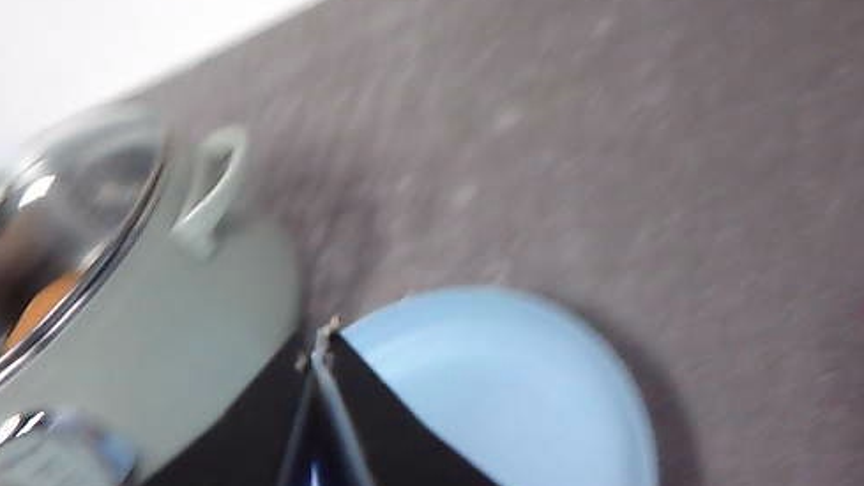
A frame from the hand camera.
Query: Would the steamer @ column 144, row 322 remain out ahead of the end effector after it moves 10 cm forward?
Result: Yes.
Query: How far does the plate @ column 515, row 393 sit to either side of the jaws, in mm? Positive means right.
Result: 86
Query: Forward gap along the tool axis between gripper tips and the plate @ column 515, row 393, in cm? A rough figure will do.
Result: 17
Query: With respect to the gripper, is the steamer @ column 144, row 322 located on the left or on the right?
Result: left
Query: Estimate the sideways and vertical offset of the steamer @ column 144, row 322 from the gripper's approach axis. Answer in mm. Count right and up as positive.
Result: (-78, -111)
